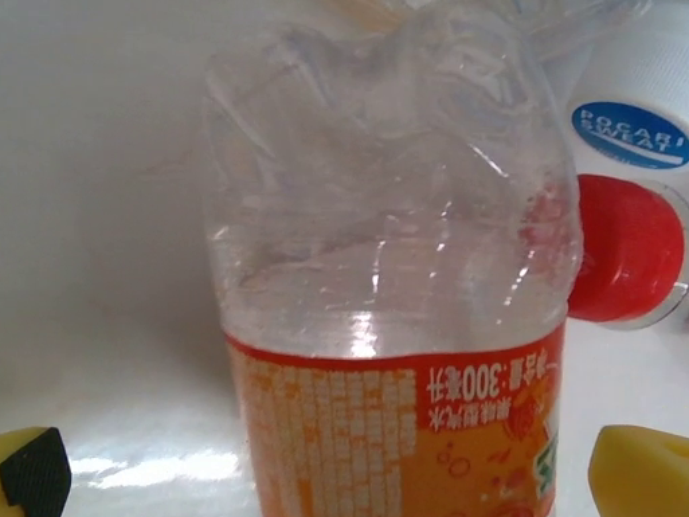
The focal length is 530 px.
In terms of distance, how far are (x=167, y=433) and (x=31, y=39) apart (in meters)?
0.08

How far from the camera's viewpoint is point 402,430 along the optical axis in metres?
0.08

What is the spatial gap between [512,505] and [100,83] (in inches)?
4.18

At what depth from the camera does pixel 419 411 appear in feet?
0.25

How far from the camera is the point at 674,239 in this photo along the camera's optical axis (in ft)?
0.33

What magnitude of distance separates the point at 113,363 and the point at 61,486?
2.6cm

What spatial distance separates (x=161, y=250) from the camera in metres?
0.11

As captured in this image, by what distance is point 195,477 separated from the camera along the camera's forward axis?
11.8 cm

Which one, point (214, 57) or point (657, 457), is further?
point (214, 57)

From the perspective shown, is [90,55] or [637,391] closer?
[90,55]

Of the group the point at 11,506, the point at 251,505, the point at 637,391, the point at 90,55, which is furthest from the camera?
the point at 637,391

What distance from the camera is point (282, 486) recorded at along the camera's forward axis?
0.286 feet

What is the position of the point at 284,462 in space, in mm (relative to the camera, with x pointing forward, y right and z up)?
(85, -10, -33)

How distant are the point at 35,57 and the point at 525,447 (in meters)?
0.11

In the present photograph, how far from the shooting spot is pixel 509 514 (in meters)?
0.09

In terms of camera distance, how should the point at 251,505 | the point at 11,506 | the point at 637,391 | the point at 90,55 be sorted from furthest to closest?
the point at 637,391
the point at 251,505
the point at 90,55
the point at 11,506

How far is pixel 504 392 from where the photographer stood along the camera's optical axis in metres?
0.08

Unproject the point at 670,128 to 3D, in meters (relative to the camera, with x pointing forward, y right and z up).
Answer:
(0.102, 0.062, 0.025)

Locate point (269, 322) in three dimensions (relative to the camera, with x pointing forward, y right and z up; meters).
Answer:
(0.082, -0.012, -0.010)

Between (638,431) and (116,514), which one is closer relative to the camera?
(638,431)

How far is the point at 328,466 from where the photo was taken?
0.08 metres

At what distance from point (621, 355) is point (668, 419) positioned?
3.2 cm

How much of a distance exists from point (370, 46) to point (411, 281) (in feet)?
0.21
